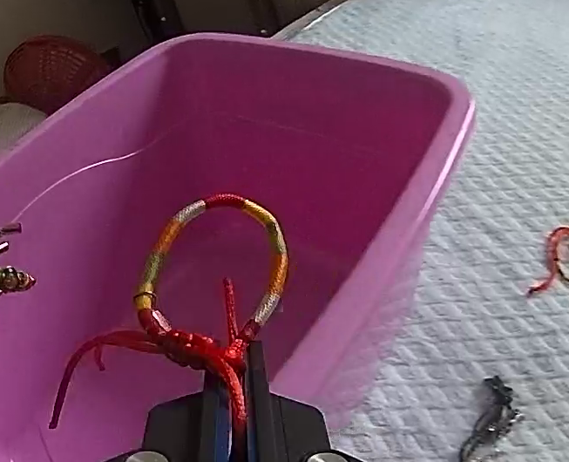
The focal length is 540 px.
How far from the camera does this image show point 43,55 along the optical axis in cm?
103.7

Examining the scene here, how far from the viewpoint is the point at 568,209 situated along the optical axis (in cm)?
46.7

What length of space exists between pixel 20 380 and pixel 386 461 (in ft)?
0.877

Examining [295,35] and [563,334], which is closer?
[563,334]

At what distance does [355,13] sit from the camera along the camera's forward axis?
2.611 ft

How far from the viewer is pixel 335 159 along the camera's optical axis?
38.6cm

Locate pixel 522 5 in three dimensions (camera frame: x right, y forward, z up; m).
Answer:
(0.417, 0.801, 0.384)

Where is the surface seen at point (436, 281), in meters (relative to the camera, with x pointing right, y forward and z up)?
(0.127, 0.431, -0.041)

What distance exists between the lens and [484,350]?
0.379m

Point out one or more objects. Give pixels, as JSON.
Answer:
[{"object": "rainbow loop bracelet", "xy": [218, 243]}, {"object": "red bracelet", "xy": [566, 253]}]

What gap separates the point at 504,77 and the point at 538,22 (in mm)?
215

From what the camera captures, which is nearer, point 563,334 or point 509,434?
point 509,434

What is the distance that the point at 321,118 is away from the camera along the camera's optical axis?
374 millimetres

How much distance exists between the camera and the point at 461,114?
0.275m

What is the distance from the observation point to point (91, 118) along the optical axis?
35.4cm

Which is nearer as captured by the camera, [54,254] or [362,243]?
[54,254]

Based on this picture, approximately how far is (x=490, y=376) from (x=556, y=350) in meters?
0.060

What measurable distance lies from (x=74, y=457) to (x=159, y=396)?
0.265 ft
